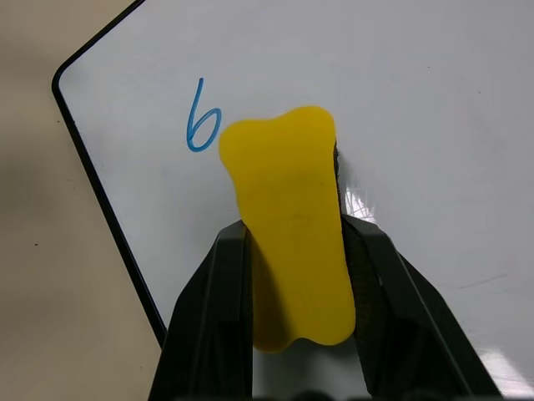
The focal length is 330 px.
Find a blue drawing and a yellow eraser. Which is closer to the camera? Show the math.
Blue drawing: at (192, 129), depth ≈ 13.6 cm
Yellow eraser: at (277, 159), depth ≈ 9.3 cm
Comparison: 9.3 < 13.6
Answer: yellow eraser
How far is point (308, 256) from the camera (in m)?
0.085
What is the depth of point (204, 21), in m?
0.150
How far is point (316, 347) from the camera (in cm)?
9.8
